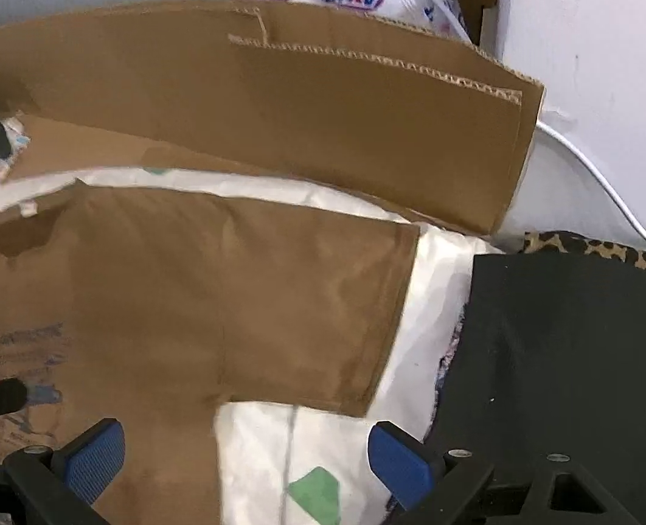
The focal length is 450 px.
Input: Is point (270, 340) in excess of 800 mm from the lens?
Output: No.
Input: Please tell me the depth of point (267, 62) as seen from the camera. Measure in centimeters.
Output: ~33.8 cm.
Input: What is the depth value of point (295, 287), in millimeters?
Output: ~430 mm.
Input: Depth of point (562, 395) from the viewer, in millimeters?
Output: ~272 mm.
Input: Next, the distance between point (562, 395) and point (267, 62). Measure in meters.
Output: ~0.331 m.
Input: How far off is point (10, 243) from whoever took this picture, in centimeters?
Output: ~49.2 cm.
